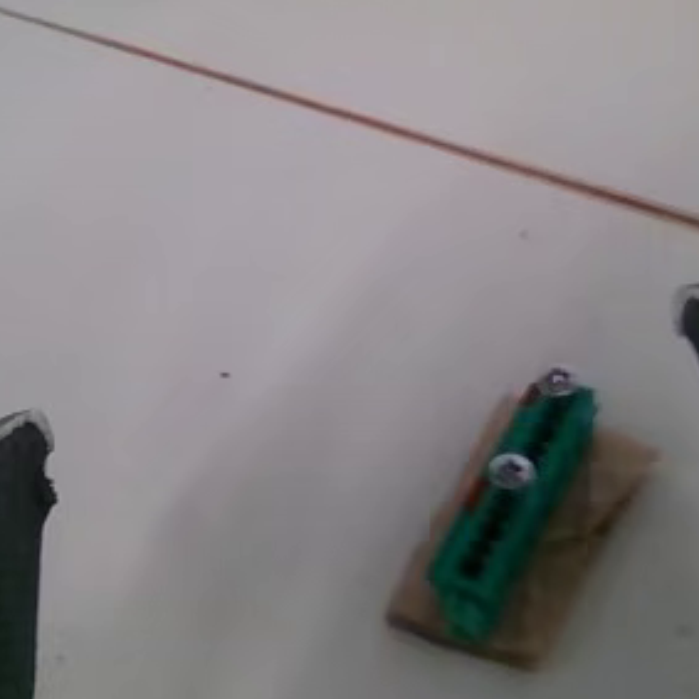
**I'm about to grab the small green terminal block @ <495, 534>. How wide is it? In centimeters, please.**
roughly 1.2 centimeters

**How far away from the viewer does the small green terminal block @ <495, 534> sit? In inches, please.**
Somewhere near 5.7 inches.

